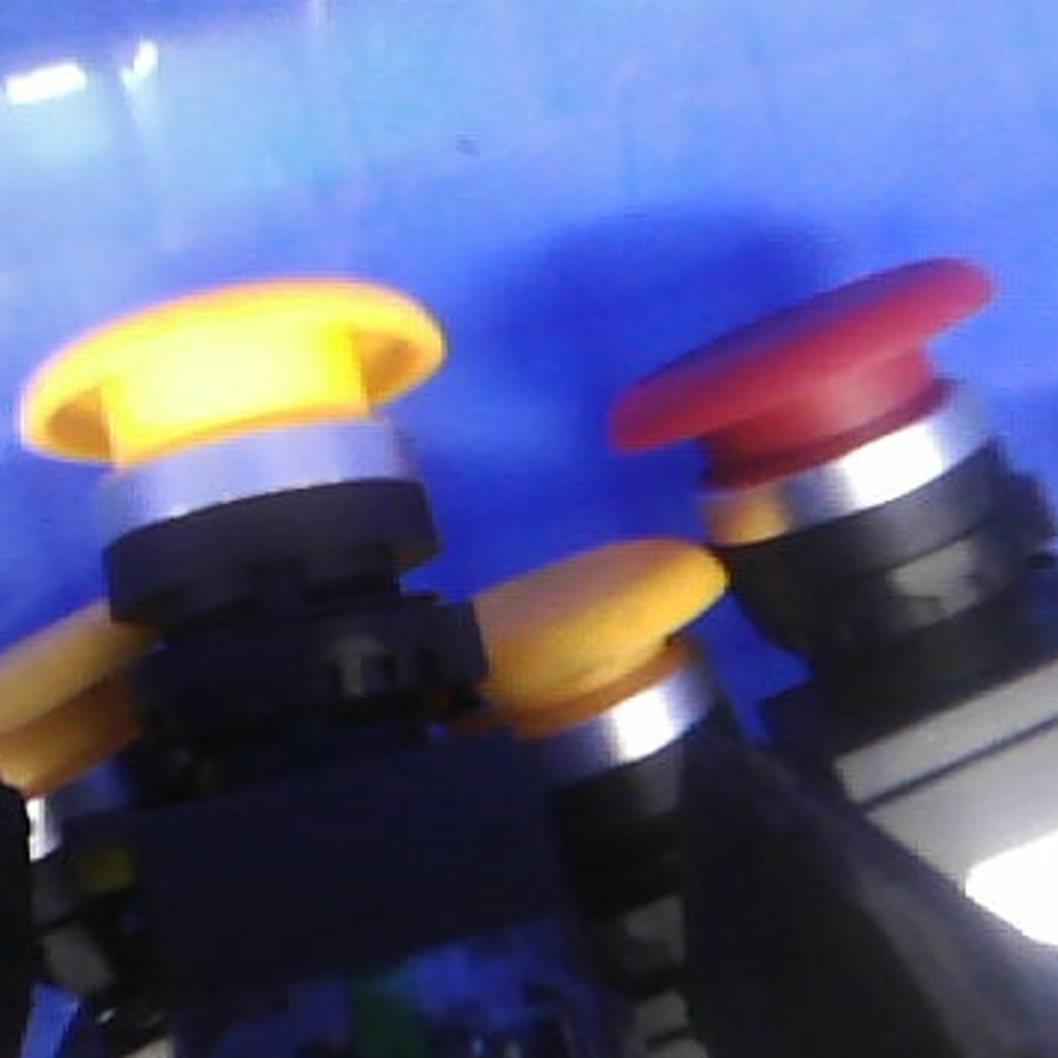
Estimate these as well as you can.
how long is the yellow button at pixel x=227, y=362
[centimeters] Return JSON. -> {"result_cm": 3.7}
